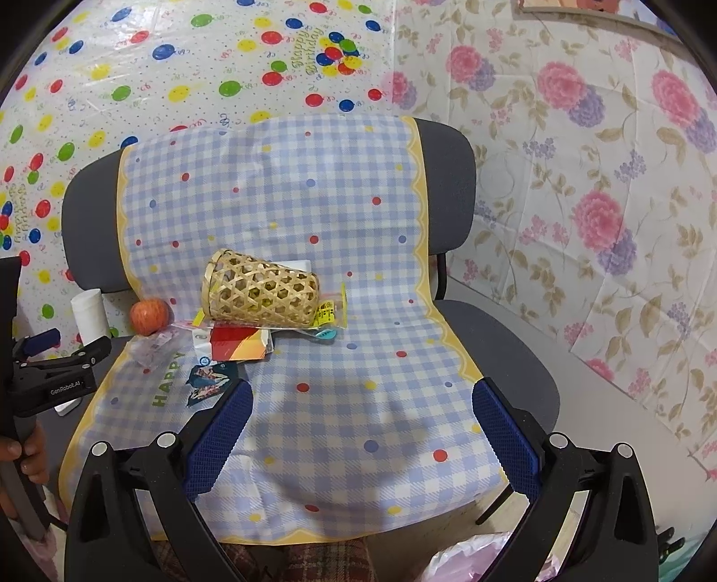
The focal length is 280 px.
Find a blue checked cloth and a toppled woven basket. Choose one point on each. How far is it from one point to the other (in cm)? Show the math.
Blue checked cloth: at (382, 445), depth ≈ 26.3 cm
Toppled woven basket: at (247, 289), depth ≈ 29.7 cm
Difference in the image plane ≈ 22.4 cm
Depth difference = 29.7 - 26.3 = 3.4 cm
Distance = √(difference in the image plane² + depth difference²) = √(22.4² + 3.4²) = 22.7 cm
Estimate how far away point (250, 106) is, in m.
0.49
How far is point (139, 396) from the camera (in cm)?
28.1
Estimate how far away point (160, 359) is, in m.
0.35
